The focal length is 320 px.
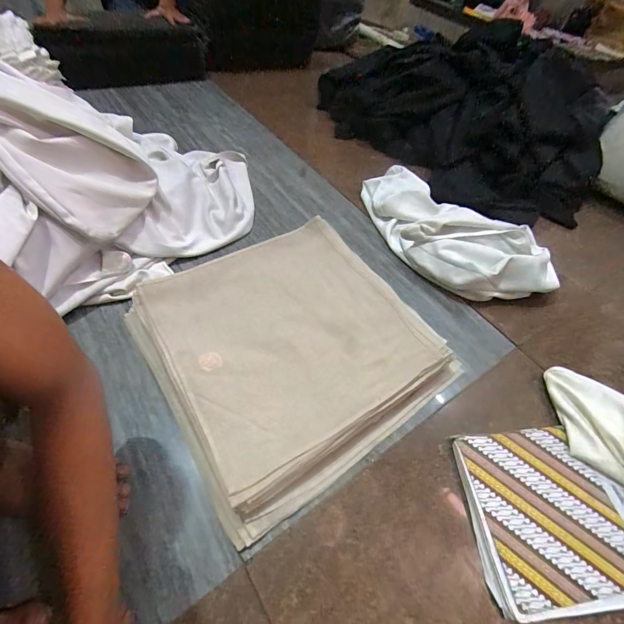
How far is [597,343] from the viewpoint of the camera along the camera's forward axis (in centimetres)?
65.5

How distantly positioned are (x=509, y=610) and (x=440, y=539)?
97 millimetres

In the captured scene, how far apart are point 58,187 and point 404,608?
0.799 m

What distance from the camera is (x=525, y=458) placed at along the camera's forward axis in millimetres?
497

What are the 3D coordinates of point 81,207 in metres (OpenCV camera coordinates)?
(-0.405, -0.184, 0.565)

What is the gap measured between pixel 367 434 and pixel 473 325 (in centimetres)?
33.7

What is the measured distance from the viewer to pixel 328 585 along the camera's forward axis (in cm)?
39.9

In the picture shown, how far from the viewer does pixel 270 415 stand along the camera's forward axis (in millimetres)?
467

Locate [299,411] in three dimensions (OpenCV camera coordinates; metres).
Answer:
(-0.019, 0.146, 0.472)

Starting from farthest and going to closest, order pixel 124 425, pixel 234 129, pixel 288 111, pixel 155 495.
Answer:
1. pixel 288 111
2. pixel 234 129
3. pixel 124 425
4. pixel 155 495

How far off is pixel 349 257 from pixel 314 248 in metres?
0.074

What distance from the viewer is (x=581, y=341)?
2.152ft

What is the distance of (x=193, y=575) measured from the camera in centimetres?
39.7

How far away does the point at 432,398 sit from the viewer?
0.564 m

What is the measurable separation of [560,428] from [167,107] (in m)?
1.428

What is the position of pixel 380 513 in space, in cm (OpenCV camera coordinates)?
(9.6, 28.2, 45.0)

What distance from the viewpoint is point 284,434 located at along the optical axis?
0.450 metres

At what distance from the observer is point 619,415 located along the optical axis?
509mm

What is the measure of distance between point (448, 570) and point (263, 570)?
23.9cm

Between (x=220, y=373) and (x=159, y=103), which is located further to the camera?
(x=159, y=103)

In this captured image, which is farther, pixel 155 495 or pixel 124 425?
pixel 124 425

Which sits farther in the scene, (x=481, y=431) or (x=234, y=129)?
(x=234, y=129)

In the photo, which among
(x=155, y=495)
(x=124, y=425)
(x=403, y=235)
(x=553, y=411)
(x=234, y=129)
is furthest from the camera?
(x=234, y=129)
